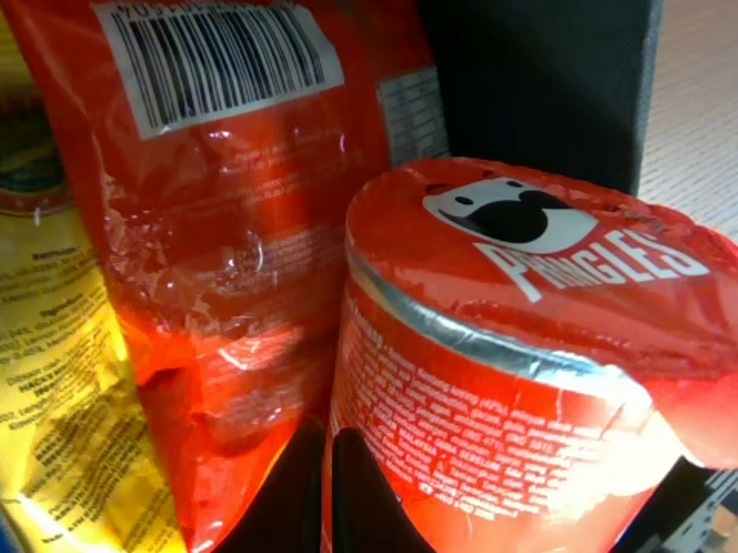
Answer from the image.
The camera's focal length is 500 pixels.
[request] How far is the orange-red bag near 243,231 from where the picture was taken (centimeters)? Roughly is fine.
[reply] 10cm.
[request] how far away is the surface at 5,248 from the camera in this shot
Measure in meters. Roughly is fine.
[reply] 0.08m.
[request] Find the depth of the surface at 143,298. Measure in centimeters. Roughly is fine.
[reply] 9cm.
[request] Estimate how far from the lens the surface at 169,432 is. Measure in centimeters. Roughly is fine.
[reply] 12cm.
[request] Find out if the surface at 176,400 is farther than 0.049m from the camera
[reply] Yes.
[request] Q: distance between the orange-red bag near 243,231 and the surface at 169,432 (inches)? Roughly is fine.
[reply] 2in.
